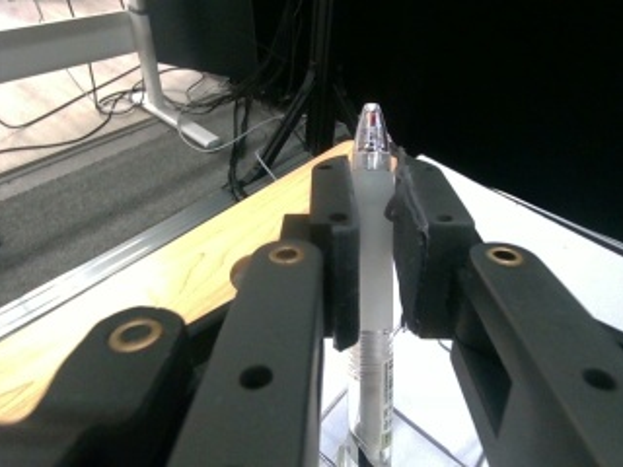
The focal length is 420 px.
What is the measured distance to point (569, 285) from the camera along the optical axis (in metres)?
0.365

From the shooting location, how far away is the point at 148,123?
5.610 ft

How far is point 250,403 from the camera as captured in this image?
5.1 centimetres

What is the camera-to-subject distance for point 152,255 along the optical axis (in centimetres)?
38.7

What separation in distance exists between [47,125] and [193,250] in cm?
157.5

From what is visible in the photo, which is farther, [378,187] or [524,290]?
[378,187]

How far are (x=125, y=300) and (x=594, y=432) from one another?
35.4 cm

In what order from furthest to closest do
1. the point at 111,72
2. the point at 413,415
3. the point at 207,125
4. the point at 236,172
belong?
1. the point at 111,72
2. the point at 207,125
3. the point at 236,172
4. the point at 413,415

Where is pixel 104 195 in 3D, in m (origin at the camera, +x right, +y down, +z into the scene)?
(-0.650, -0.120, 1.380)

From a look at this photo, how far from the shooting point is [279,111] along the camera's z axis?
1.842 metres

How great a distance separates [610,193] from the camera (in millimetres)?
1023

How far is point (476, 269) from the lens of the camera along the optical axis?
0.073 meters

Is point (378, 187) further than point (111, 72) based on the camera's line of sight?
No

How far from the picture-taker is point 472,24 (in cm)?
104.5

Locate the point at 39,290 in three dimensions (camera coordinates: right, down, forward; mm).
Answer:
(-675, 144, 1101)

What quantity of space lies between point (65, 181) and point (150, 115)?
0.487 m

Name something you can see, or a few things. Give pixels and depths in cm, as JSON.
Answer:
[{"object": "frosted pen", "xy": [374, 283], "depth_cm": 9.9}]

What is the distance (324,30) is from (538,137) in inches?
27.11
